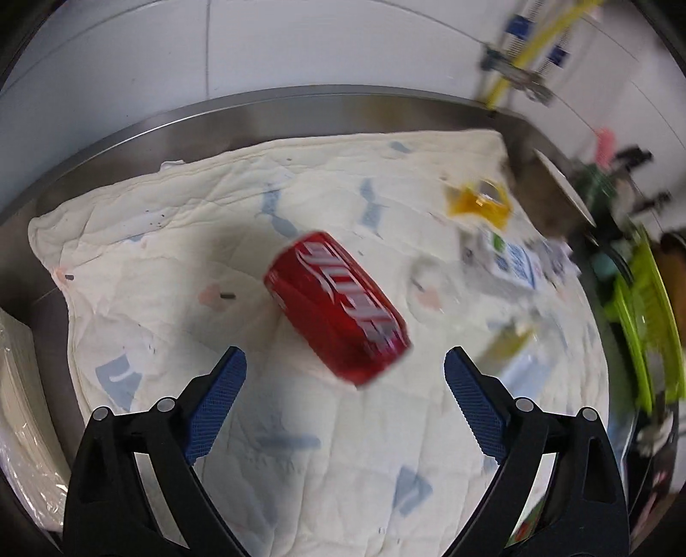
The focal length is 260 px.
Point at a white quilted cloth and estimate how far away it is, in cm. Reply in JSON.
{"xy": [300, 450], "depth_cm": 16.8}
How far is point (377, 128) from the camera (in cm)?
28.3
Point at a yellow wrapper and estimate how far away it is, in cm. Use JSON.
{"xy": [478, 201], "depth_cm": 30.2}
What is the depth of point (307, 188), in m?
0.283
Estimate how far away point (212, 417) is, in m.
0.074
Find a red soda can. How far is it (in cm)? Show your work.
Position in the image: (338, 306)
Edges: (287, 248), (387, 368)
Size in pixels = sqrt((387 - 287)**2 + (368 - 248)**2) = 156 px
True size ~ 10.2 cm
Depth = focal length * true size / size in pixels = 260 * 10.2 / 156 = 17.0 cm
